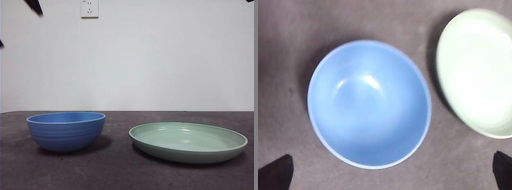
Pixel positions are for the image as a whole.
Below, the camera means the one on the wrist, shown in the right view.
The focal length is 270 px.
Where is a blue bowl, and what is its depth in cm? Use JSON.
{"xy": [368, 104], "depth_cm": 33.2}
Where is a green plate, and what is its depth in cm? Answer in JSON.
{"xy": [490, 72], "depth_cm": 43.3}
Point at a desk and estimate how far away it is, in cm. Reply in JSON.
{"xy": [270, 24], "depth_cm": 30.9}
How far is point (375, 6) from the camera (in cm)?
37.5
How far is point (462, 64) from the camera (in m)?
0.41
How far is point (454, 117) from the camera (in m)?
0.39
